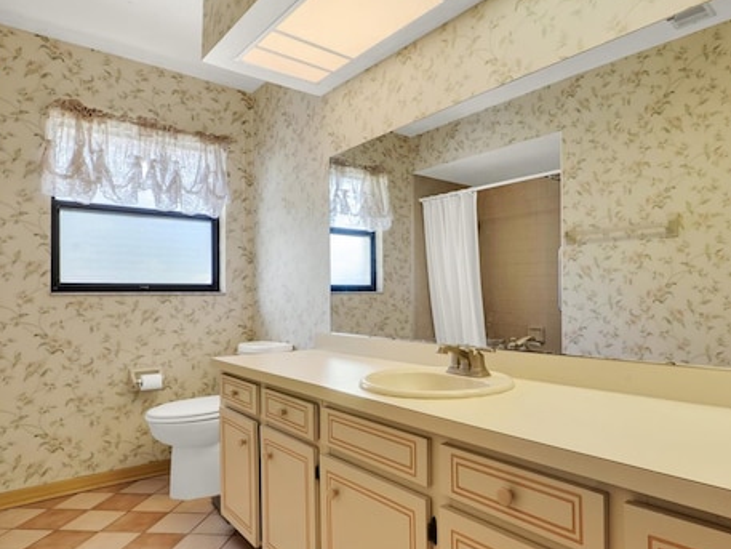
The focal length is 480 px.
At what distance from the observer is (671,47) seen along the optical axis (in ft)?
3.99

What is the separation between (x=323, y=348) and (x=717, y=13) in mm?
2080

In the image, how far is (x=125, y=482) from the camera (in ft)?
9.81

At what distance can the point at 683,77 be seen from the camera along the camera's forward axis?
3.87 feet

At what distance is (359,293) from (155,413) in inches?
48.6

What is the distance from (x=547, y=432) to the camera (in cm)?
89

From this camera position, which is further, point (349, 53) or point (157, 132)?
point (157, 132)

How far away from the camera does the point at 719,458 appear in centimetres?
71

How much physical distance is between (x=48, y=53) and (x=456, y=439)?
122 inches

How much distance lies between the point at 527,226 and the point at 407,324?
2.30 ft

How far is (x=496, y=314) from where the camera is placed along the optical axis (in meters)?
1.63

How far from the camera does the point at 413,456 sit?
1.15m

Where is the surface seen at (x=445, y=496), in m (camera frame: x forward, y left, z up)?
(1.08, -0.19, -0.52)

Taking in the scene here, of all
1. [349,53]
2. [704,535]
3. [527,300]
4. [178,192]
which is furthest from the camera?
[178,192]

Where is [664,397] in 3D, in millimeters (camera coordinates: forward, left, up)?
(1132, -763, -314)

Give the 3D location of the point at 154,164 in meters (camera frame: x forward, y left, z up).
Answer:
(3.10, 1.25, 0.66)

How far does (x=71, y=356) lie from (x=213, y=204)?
3.92 ft

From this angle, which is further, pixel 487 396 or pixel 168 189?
pixel 168 189

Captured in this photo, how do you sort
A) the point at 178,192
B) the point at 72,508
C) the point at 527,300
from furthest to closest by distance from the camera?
the point at 178,192
the point at 72,508
the point at 527,300

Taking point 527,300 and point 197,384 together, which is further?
point 197,384

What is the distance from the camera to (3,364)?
8.99 ft

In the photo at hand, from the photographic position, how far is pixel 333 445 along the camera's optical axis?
4.74ft

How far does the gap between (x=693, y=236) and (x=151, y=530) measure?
8.45 ft
